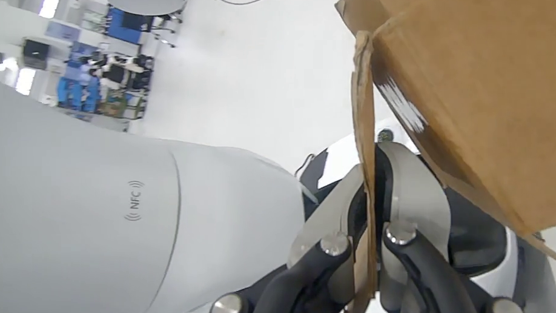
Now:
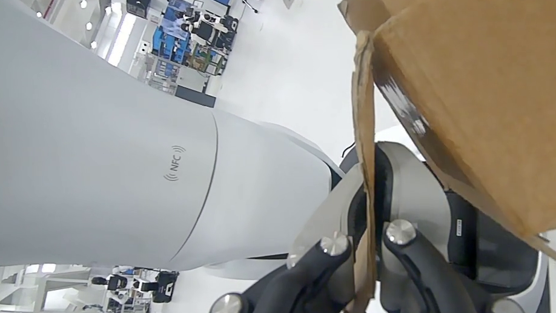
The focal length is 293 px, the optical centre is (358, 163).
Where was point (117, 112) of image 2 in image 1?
[58, 154]
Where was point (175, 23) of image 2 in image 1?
[81, 70]
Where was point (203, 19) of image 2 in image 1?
[113, 62]
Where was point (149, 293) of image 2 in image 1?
out of view
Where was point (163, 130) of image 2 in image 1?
[114, 166]
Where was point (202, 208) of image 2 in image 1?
[173, 246]
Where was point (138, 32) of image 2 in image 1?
[39, 86]
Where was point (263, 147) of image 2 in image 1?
[226, 170]
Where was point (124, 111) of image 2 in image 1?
[66, 152]
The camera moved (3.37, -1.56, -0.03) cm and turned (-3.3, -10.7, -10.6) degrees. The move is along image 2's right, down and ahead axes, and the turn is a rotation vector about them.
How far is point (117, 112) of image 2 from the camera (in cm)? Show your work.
In image 1: (58, 154)
Lens distortion: too large to triangulate
Estimated depth: about 27.0 cm
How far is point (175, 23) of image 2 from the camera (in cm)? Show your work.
In image 1: (81, 70)
Lens distortion: too large to triangulate
Estimated depth: about 451.4 cm
